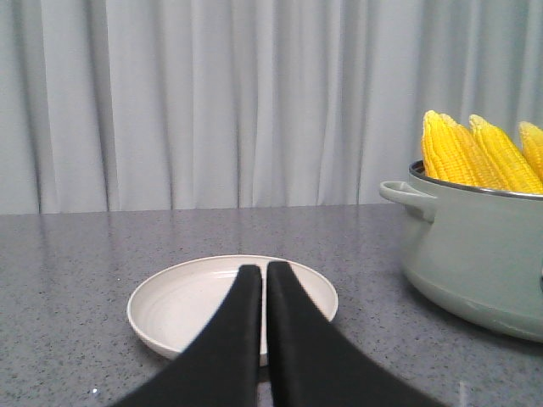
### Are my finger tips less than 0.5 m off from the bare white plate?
Yes

